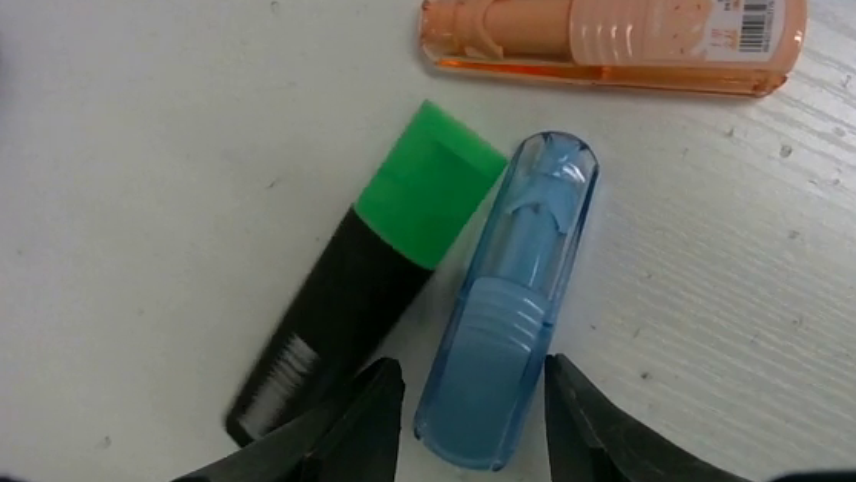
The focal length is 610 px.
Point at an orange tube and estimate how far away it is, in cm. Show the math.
Position in the image: (614, 17)
Opposite edges: (419, 29), (806, 29)
Span in the image = 806 - 419 = 387 px
Physical span ~ 8.5 cm
Distance = focal length * physical span / span in the image = 610 * 8.5 / 387 = 13.4 cm
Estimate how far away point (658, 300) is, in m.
0.15
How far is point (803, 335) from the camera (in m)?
0.14
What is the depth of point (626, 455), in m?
0.09
